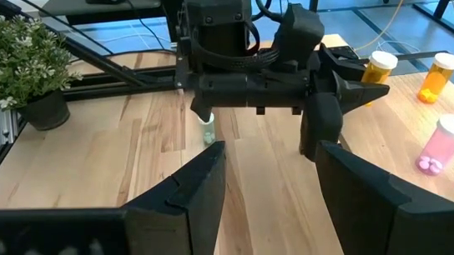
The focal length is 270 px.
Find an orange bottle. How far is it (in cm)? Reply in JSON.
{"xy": [447, 62], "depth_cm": 31.7}
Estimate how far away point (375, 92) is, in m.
0.291
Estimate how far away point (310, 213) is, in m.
0.397
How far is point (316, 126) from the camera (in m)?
0.245
